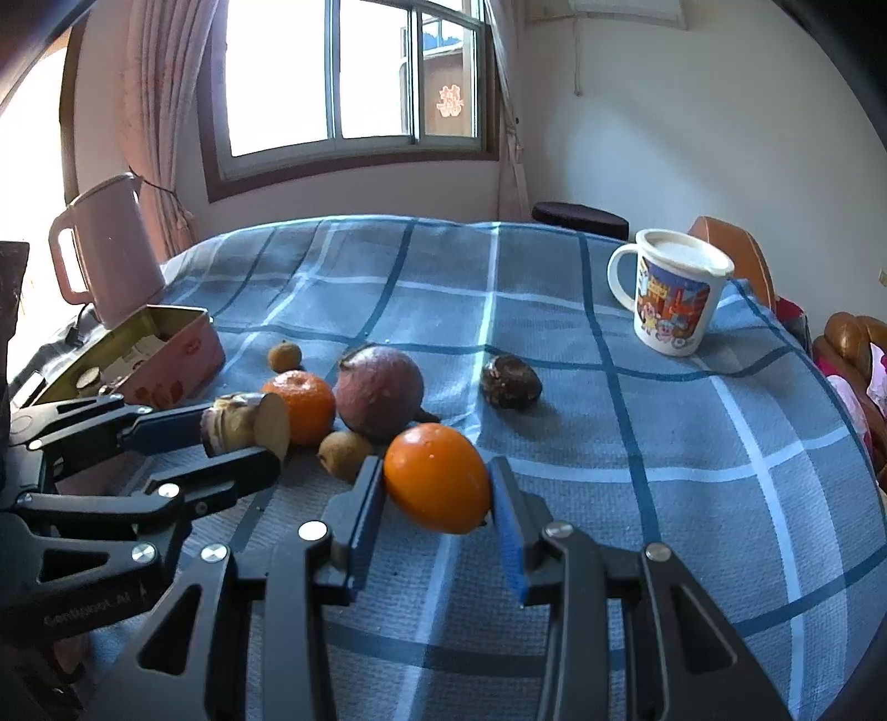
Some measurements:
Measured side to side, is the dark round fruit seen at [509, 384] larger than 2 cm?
yes

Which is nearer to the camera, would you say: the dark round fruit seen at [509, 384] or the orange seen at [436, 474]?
The orange is in front.

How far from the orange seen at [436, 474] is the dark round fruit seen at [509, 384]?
~0.113 m

